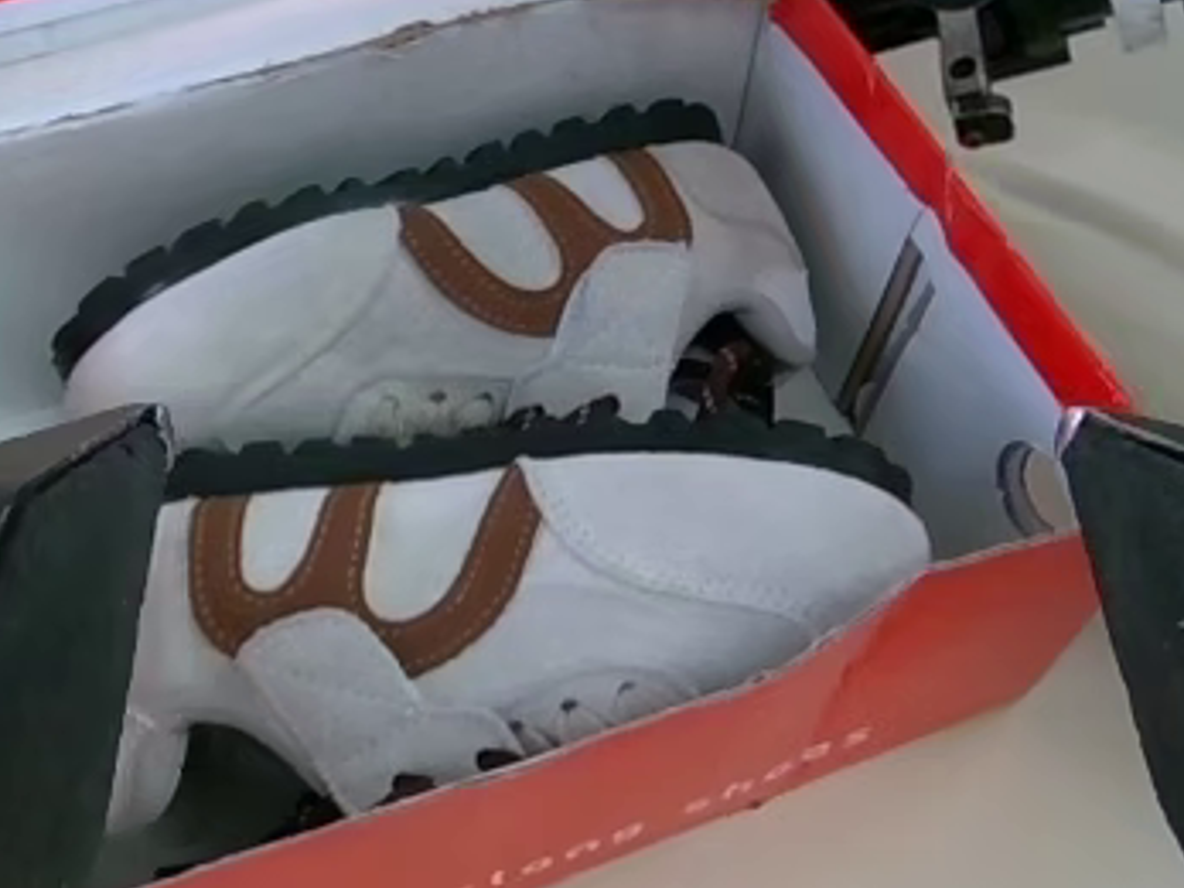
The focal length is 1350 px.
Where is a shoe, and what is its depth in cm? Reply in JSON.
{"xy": [544, 274], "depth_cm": 25.3}
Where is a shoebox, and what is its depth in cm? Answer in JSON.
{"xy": [35, 121], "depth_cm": 24.4}
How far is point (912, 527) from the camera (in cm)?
21.7
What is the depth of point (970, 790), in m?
0.25
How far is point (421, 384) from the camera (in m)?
0.25
